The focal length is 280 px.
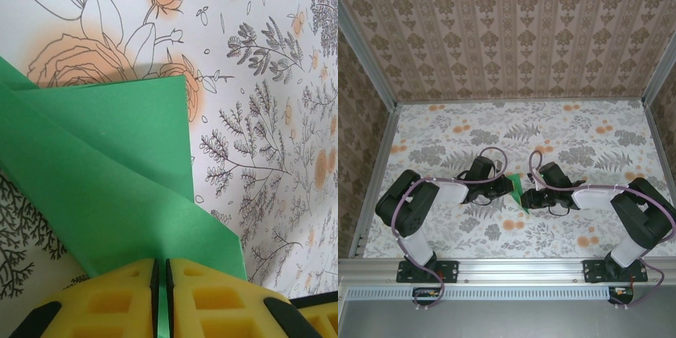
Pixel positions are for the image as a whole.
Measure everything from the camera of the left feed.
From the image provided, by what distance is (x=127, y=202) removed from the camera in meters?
0.083

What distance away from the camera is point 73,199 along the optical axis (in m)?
0.075

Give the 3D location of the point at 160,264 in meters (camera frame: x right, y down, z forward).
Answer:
(-0.003, 0.033, 0.093)

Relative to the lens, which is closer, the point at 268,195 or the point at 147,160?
the point at 147,160

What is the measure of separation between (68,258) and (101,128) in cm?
4.1

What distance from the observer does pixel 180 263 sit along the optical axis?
0.274 ft

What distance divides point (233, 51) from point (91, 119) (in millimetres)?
92

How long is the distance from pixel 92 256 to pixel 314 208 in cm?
25.2

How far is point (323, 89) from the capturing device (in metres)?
0.257

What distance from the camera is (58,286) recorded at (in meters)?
0.081

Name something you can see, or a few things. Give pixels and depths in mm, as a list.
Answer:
- green paper (106, 162): 77 mm

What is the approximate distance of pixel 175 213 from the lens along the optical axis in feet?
0.312

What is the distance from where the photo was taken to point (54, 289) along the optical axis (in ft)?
0.262

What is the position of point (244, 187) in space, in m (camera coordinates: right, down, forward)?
(0.044, 0.011, 0.162)

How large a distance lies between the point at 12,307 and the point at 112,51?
80 millimetres

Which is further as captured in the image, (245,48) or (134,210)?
(245,48)

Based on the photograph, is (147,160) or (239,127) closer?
(147,160)

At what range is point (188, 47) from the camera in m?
0.114
